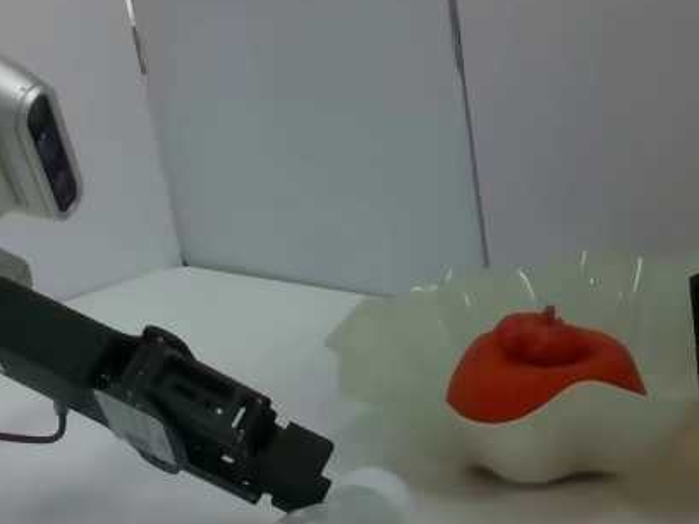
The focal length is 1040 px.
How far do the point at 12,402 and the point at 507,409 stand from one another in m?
0.369

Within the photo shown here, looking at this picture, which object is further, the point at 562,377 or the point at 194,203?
the point at 194,203

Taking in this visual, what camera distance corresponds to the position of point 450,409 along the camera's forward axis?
0.433 metres

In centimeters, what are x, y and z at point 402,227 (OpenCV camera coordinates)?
(3.7, -2.4, 73.2)

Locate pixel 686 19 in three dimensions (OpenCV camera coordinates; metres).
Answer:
(0.163, -0.118, 0.527)

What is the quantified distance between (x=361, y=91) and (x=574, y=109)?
175mm

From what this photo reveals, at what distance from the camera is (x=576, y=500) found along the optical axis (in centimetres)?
44.5

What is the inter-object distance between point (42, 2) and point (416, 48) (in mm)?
367

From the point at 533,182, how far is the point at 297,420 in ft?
0.658

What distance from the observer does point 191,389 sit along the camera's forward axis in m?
0.375

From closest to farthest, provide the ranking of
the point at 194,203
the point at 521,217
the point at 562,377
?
the point at 562,377 → the point at 521,217 → the point at 194,203

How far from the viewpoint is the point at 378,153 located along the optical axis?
725 millimetres

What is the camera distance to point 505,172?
644 mm

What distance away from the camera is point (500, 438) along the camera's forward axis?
426 millimetres

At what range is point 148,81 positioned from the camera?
929 mm

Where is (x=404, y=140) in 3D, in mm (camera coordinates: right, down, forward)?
(37, -81, 702)

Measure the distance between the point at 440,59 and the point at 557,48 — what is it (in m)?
0.089

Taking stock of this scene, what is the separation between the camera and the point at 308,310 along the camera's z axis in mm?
782

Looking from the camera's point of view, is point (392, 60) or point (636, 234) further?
point (392, 60)

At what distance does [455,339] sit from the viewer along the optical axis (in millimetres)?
577

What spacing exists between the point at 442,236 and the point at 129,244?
1.181 feet

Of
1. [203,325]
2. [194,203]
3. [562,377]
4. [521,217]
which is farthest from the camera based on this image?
[194,203]

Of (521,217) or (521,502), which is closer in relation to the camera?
(521,502)
